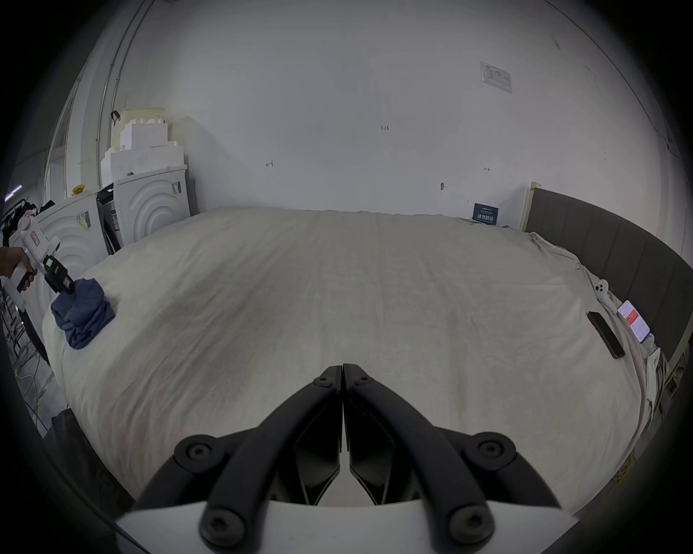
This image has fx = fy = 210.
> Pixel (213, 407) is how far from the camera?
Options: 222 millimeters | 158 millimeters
158 millimeters
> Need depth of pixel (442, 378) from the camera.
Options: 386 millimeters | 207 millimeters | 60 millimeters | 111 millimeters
207 millimeters
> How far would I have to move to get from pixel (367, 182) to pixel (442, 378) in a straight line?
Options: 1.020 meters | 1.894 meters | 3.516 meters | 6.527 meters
1.020 meters
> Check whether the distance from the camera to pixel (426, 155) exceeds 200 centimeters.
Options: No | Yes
No
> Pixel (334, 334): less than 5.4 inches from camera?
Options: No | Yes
No
